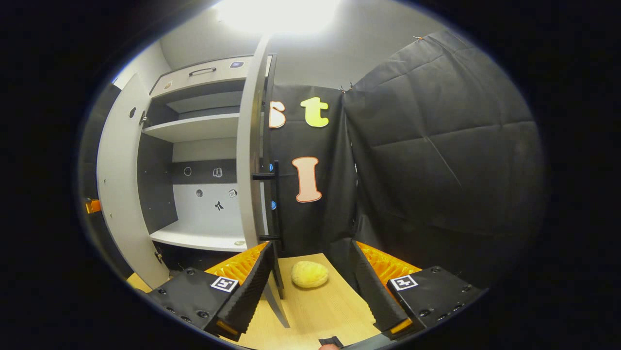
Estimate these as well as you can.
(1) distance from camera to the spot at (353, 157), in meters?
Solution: About 1.040 meters
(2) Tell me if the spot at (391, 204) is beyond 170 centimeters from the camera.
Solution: No
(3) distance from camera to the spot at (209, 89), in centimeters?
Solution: About 38.8 centimeters
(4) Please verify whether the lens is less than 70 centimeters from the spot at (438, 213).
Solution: Yes
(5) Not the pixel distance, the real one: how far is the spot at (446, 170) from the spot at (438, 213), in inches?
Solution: About 7.1 inches
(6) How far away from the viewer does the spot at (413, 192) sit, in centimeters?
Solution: About 55.5 centimeters
